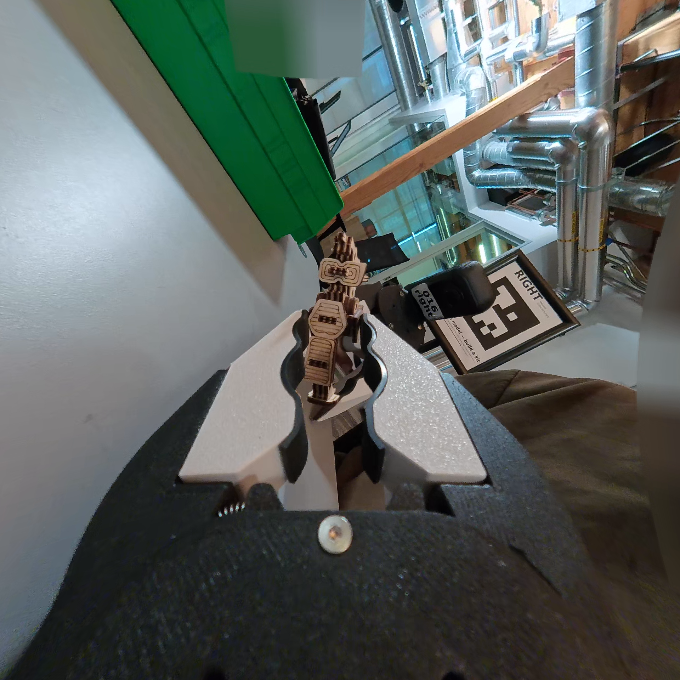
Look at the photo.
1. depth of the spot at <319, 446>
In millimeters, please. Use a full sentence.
The spot at <319, 446> lies at roughly 235 millimeters from the camera.
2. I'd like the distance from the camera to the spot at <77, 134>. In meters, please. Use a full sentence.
The distance between the lens and the spot at <77, 134> is 0.140 meters.
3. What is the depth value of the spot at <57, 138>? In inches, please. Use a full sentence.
In this image, the depth of the spot at <57, 138> is roughly 5.0 inches.
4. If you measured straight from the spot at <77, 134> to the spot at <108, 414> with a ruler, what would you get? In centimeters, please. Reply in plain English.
Straight-line distance, the spot at <77, 134> to the spot at <108, 414>: 14.3 centimeters.
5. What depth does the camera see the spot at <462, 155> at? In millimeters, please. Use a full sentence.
The spot at <462, 155> lies at roughly 3659 millimeters from the camera.
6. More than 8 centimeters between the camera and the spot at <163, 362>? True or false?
true
